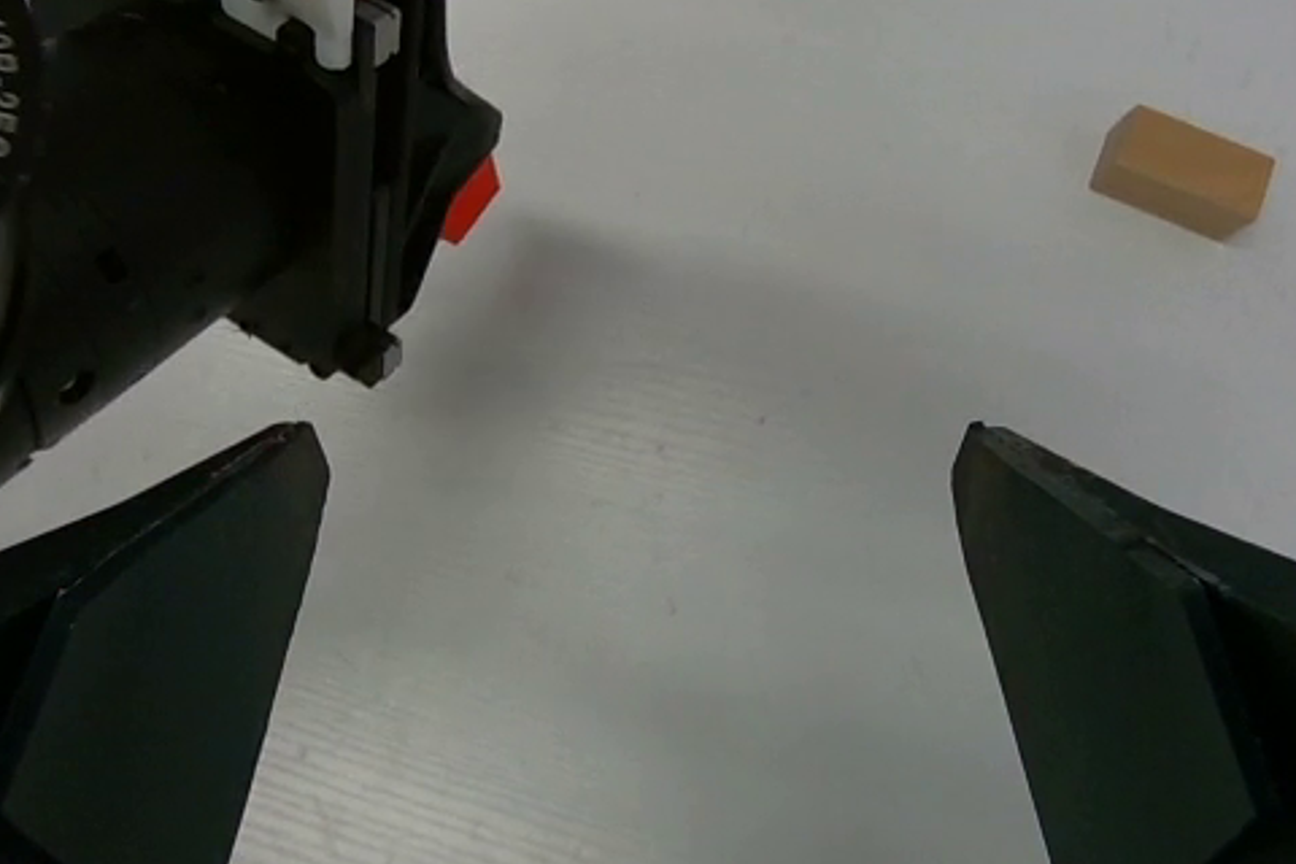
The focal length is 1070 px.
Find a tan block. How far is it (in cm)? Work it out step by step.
Position in the image: (1165, 168)
Edges: (1108, 143), (1263, 206)
Apparent size = √((1263 - 1108)² + (206 - 143)²) = 167 px
Physical size ≈ 5.4 cm
Depth = focal length · physical size / apparent size = 1070 · 5.4 / 167 = 34.6 cm
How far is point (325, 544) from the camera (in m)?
0.352
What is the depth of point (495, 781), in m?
0.334
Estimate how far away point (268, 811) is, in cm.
33.2
